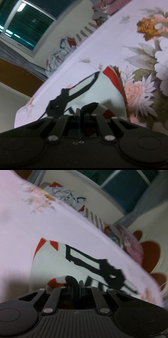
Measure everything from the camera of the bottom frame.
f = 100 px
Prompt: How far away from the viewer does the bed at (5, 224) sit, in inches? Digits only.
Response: 5.8

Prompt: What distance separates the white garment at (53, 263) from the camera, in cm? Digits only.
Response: 18.1

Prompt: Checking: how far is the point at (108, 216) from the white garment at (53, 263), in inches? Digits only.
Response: 74.1

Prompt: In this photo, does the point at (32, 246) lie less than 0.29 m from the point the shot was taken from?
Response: Yes

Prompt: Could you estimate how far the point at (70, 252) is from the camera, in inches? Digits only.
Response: 9.2

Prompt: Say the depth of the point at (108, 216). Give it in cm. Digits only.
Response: 180.6

